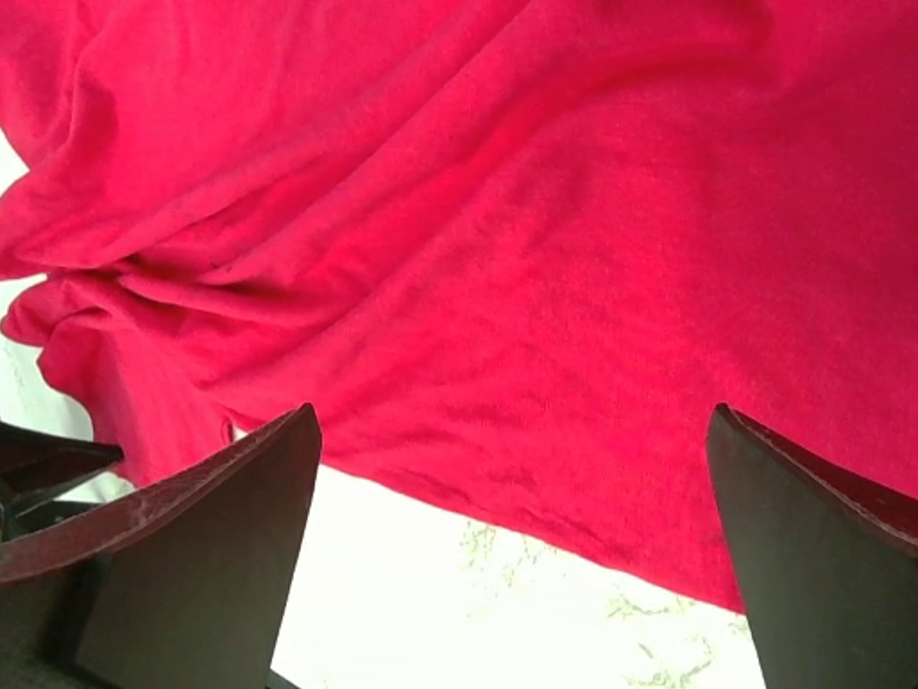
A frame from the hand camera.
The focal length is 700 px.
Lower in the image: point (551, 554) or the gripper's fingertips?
Point (551, 554)
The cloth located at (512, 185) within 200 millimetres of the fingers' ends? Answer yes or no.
Yes
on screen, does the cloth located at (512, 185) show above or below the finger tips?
Above
